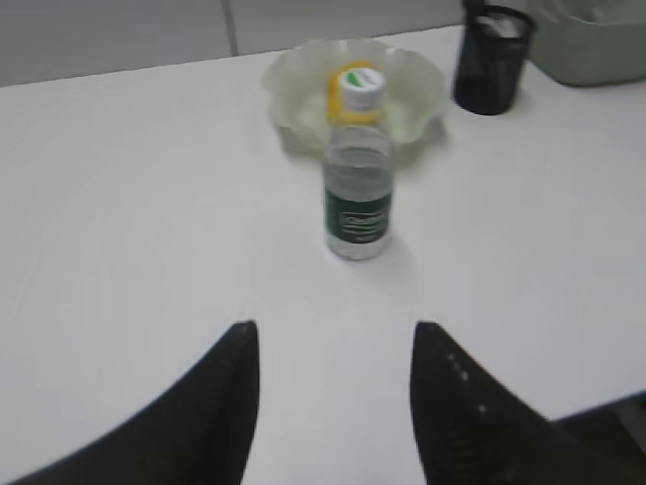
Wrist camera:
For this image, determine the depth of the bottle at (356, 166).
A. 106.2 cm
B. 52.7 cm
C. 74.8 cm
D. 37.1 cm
D
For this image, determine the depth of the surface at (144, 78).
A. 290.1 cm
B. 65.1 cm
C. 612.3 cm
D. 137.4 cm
B
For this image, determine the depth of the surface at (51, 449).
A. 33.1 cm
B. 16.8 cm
A
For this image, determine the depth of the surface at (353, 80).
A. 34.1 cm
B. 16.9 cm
A
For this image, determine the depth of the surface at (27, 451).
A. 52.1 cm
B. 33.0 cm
B
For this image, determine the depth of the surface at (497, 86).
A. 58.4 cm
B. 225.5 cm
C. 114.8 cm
A
